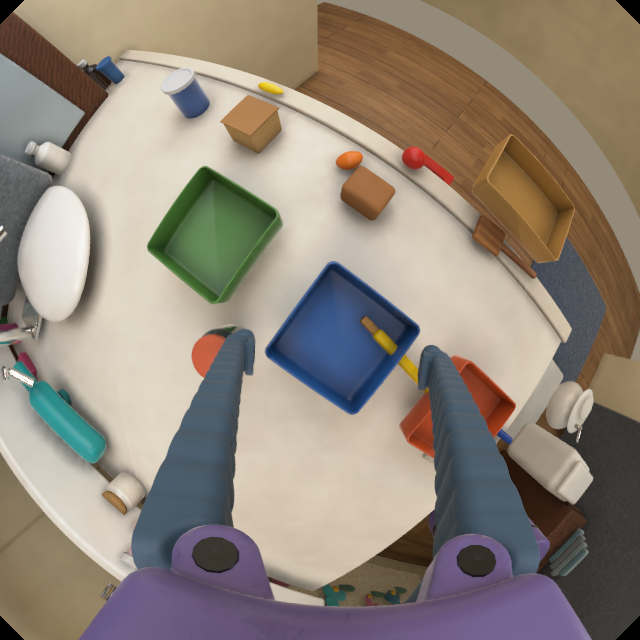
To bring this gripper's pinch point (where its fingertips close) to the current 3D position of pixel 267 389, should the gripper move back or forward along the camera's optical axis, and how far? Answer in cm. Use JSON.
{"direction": "forward", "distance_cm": 10.3}

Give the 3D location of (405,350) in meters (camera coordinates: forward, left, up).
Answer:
(0.306, -0.104, -0.037)

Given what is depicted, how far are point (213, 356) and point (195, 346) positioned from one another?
2.8cm

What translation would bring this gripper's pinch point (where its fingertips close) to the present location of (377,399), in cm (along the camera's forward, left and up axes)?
(10.4, -7.2, -8.5)

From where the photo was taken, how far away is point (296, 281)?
0.39m

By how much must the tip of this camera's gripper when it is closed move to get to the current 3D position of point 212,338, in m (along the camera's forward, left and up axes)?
(0.006, 0.153, 0.021)

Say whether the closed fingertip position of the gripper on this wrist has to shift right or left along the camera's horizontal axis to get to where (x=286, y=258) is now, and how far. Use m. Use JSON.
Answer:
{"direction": "left", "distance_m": 0.071}

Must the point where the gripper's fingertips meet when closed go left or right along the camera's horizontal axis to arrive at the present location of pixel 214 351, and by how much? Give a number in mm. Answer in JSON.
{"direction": "left", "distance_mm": 151}

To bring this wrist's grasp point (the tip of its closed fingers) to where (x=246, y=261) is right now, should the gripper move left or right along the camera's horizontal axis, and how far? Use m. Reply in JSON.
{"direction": "left", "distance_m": 0.108}

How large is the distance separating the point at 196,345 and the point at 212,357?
0.086 feet

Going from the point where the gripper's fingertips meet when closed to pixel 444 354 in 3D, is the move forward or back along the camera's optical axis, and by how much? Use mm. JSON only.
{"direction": "back", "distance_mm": 34}

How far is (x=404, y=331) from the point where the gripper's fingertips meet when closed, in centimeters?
10.8

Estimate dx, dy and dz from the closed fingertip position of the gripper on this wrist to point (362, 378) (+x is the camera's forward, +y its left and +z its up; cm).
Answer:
(5.2, -3.8, -3.7)

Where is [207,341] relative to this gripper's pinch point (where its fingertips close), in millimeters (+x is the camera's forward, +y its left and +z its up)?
(6, 160, 17)

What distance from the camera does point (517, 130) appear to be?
1.19 meters

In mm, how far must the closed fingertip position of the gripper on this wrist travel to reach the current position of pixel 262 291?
165

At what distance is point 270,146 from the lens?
36.8cm

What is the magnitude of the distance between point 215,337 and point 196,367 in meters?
0.05

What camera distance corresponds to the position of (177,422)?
41.0cm

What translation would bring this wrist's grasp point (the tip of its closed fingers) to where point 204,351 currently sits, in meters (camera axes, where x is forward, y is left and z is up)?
(0.007, 0.165, 0.004)
